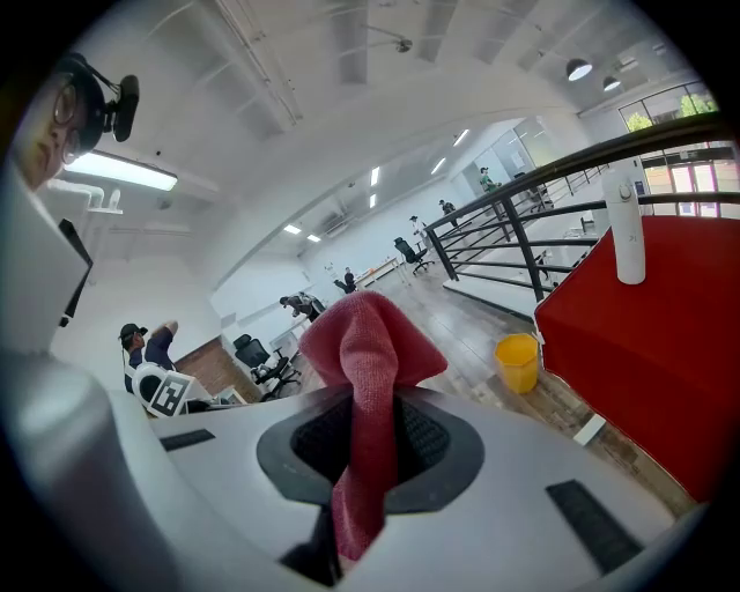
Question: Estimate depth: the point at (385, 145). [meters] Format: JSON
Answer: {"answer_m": 2.0}

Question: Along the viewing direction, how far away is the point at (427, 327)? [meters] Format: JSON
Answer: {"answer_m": 2.1}

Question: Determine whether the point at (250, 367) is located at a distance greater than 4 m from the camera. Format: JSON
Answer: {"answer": false}

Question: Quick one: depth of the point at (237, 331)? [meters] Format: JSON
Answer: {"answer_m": 2.7}

